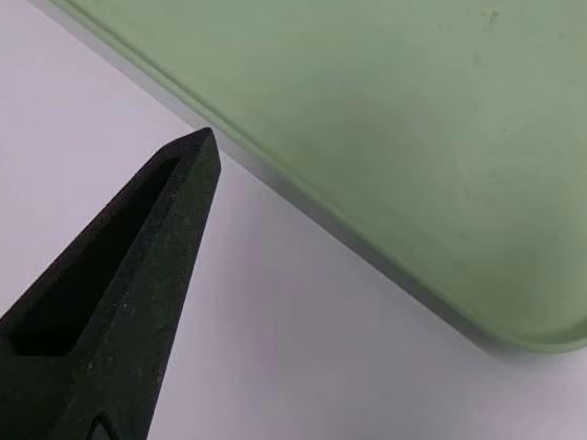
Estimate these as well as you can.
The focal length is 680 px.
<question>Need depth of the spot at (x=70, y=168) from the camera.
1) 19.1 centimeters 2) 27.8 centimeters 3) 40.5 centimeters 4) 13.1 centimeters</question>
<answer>2) 27.8 centimeters</answer>
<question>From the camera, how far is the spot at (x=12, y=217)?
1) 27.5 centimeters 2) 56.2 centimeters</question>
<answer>1) 27.5 centimeters</answer>
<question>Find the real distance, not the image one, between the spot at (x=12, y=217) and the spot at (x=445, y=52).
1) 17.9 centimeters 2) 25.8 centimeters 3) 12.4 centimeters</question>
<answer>1) 17.9 centimeters</answer>
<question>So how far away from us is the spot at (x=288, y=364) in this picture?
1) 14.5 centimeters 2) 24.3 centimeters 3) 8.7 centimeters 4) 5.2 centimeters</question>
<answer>2) 24.3 centimeters</answer>
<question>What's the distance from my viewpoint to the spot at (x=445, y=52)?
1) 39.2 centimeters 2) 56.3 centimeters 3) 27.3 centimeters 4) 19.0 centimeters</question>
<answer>3) 27.3 centimeters</answer>
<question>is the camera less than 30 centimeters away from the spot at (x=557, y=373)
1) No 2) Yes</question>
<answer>2) Yes</answer>
